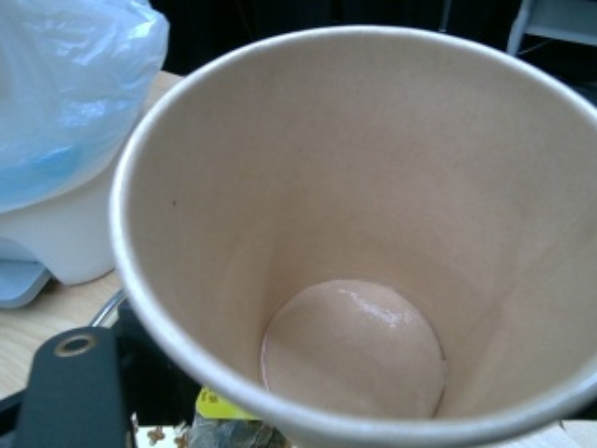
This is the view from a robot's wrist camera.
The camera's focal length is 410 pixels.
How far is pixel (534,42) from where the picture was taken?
1778 millimetres
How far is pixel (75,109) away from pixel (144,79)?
53 millimetres
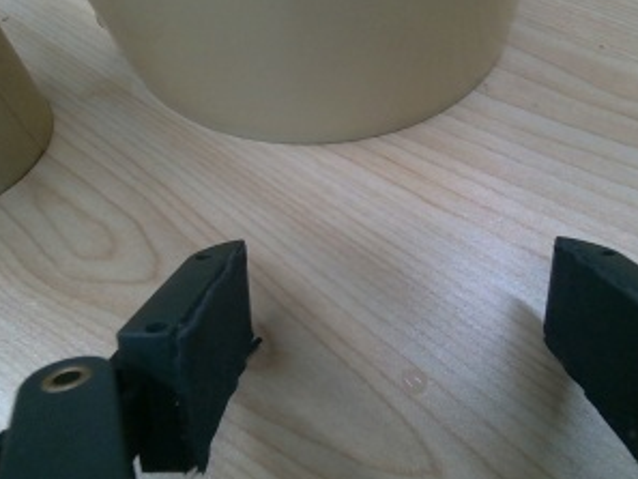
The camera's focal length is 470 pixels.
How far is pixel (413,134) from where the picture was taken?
134 millimetres
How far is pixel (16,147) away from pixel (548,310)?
140 millimetres
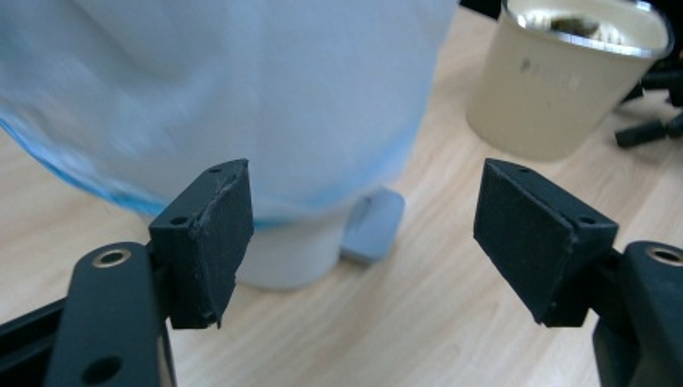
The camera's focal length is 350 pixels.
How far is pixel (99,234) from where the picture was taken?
280 millimetres
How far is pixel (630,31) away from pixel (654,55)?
92 millimetres
